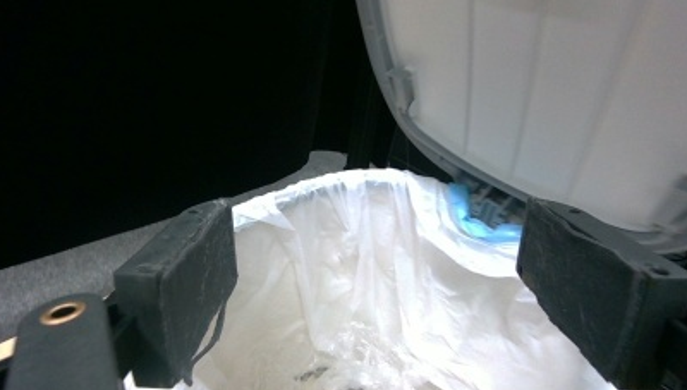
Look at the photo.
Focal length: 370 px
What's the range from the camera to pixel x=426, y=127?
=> Approx. 252mm
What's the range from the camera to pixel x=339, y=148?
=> Approx. 1842mm
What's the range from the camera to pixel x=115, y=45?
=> Approx. 857mm
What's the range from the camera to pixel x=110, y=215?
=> Approx. 1100mm
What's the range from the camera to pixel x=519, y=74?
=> Approx. 177mm
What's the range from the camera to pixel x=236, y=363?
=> Approx. 260mm
